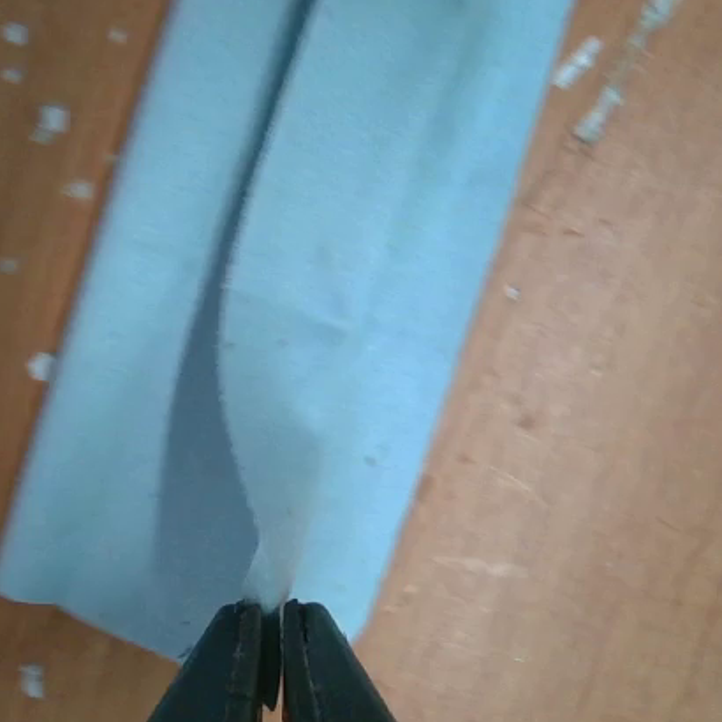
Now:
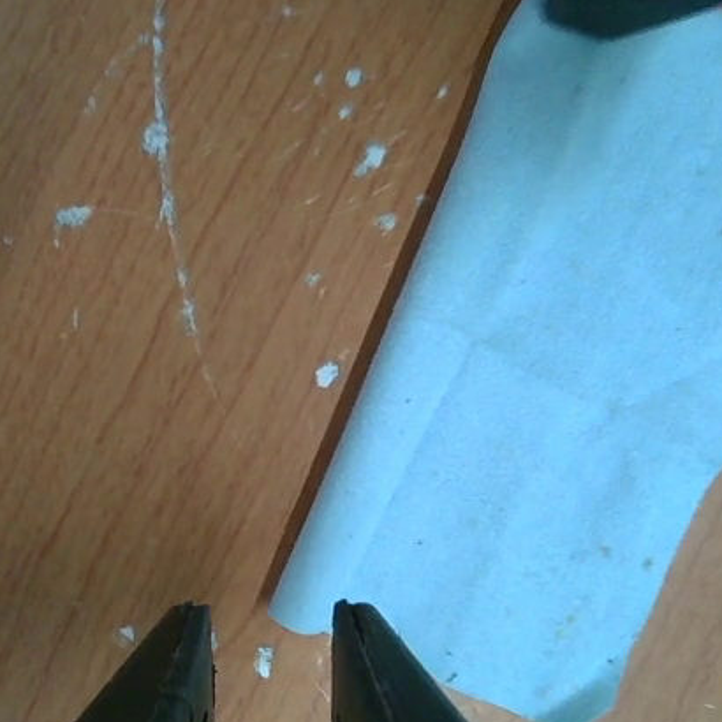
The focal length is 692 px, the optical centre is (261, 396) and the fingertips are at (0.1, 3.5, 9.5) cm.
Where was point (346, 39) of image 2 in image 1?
out of view
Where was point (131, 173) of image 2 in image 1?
out of view
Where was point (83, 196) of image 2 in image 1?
out of view
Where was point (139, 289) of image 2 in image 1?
out of view
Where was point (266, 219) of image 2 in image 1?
out of view
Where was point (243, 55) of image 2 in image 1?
out of view
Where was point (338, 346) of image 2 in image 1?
[46, 334]
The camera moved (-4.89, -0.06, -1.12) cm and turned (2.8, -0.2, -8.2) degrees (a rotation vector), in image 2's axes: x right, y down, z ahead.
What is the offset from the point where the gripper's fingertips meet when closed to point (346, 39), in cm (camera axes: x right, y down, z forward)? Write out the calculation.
In image 1: out of view, so can't triangulate
Depth by eye ≈ 12.7 cm
Right of the camera = (x − centre x) × depth / focal length = (346 − 261) × 12.7 / 692 = 1.6 cm
Down from the camera = (y − centre y) × depth / focal length = (39 − 396) × 12.7 / 692 = -6.6 cm
From the fingertips = (right, down, depth) − fingertips = (1.6, -6.6, 12.7) − (0.1, 3.5, 9.5) = (1.5, -10.1, 3.2) cm
If I closed now, would that point be between the fingertips? no
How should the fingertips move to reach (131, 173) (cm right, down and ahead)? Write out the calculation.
In image 1: out of view, so can't triangulate
Depth by eye ≈ 12.7 cm
Right of the camera = (x − centre x) × depth / focal length = (131 − 261) × 12.7 / 692 = -2.4 cm
Down from the camera = (y − centre y) × depth / focal length = (173 − 396) × 12.7 / 692 = -4.1 cm
From the fingertips = (right, down, depth) − fingertips = (-2.4, -4.1, 12.7) − (0.1, 3.5, 9.5) = (-2.5, -7.6, 3.2) cm
If I closed now, would that point be between the fingertips? no
